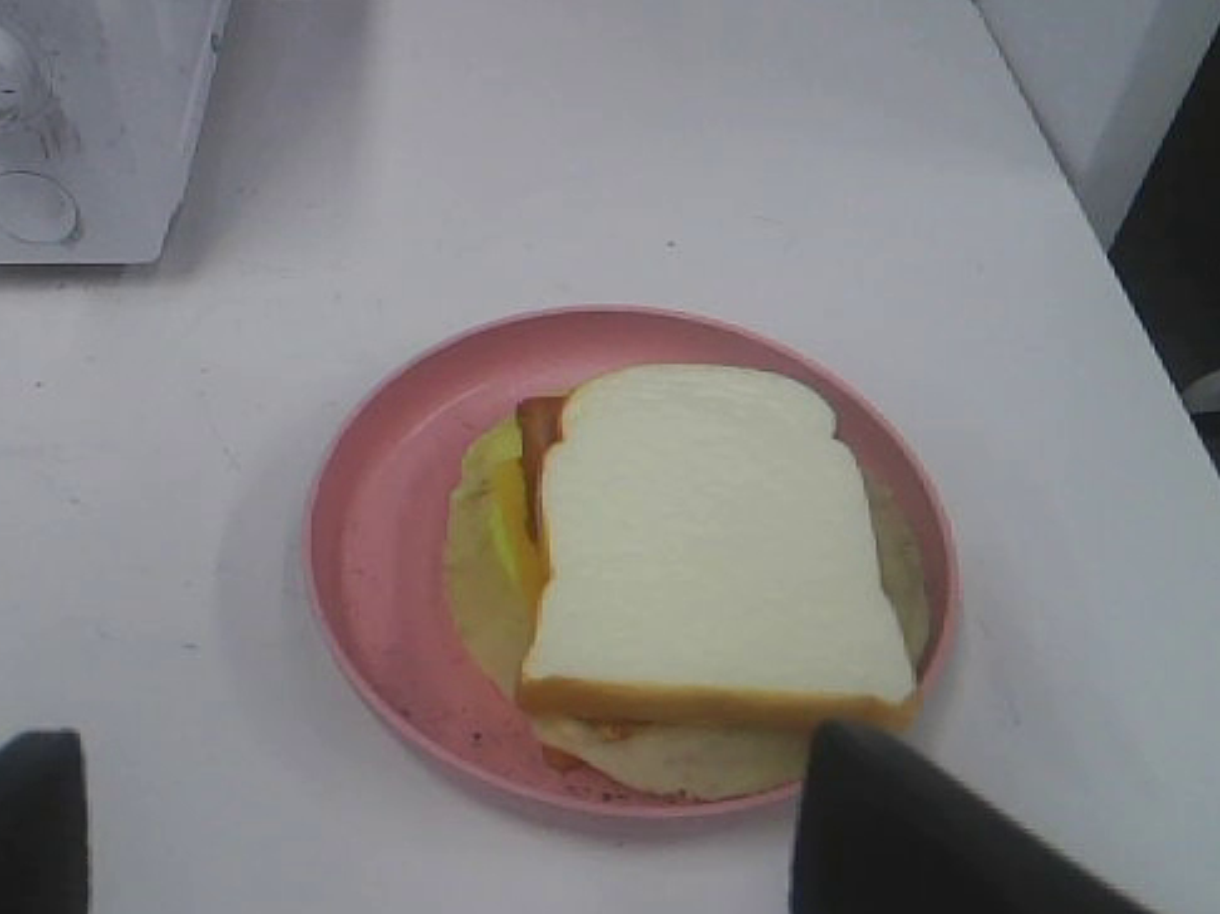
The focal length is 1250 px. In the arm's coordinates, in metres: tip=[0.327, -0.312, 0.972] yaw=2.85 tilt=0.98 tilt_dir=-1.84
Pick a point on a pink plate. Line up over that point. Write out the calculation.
Pink plate: at (390, 598)
Spot straight below the gripper: below the picture
Gap right in the picture ~ -0.016 m
Gap up in the picture ~ 0.176 m
Picture right, in the arm's axes = (cos(yaw), sin(yaw)) = (cos(2.85), sin(2.85)) = (-0.958, 0.287)
Picture up, in the arm's axes = (-sin(yaw), cos(yaw)) = (-0.287, -0.958)
Move = gap right * picture right + gap up * picture up = -0.016 * (-0.958, 0.287) + 0.176 * (-0.287, -0.958) = (-0.035, -0.173) m
New position = tip + move = (0.327, -0.312) + (-0.035, -0.173) = (0.292, -0.485) m
Distance to move = sqrt((-0.035)**2 + (-0.173)**2) = 0.177 m
Already lined up (within 0.02 m)? 0.177 >= 0.02, so no
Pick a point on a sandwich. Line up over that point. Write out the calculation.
Sandwich: at (704, 568)
Spot straight below the gripper: below the picture
Gap right in the picture ~ 0.079 m
Gap up in the picture ~ 0.154 m
Picture right, in the arm's axes = (cos(yaw), sin(yaw)) = (cos(2.85), sin(2.85)) = (-0.958, 0.287)
Picture up, in the arm's axes = (-sin(yaw), cos(yaw)) = (-0.287, -0.958)
Move = gap right * picture right + gap up * picture up = 0.079 * (-0.958, 0.287) + 0.154 * (-0.287, -0.958) = (-0.120, -0.125) m
New position = tip + move = (0.327, -0.312) + (-0.120, -0.125) = (0.207, -0.437) m
Distance to move = sqrt((-0.120)**2 + (-0.125)**2) = 0.173 m
Already lined up (within 0.02 m)? 0.173 >= 0.02, so no
